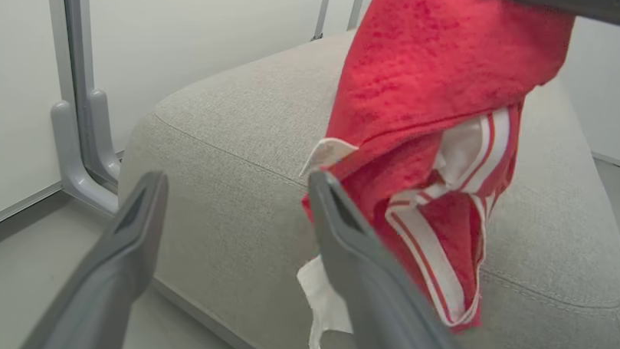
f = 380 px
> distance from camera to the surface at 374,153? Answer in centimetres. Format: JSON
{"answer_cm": 20.3}
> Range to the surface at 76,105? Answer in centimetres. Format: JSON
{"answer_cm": 65.5}
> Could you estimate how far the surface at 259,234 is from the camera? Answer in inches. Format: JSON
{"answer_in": 14.8}
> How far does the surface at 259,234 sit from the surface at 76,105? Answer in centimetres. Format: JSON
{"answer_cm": 52.2}
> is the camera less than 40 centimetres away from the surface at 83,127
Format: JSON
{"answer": false}
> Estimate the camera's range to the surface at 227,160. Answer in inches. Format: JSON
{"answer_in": 15.3}
